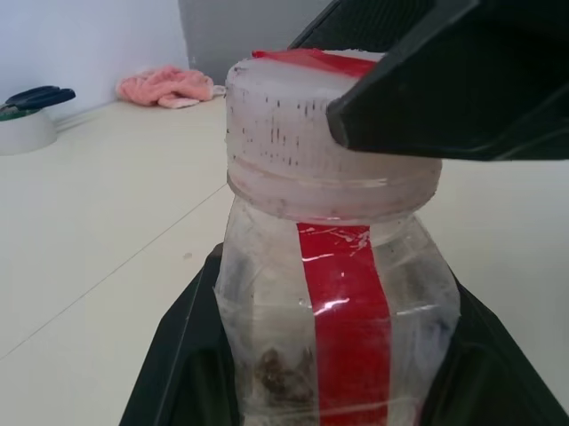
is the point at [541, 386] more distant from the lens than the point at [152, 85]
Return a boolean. false
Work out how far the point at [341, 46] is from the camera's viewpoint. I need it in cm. Roughly 7.1 centimetres.
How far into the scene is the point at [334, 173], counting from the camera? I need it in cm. I'd say 5.6 centimetres.
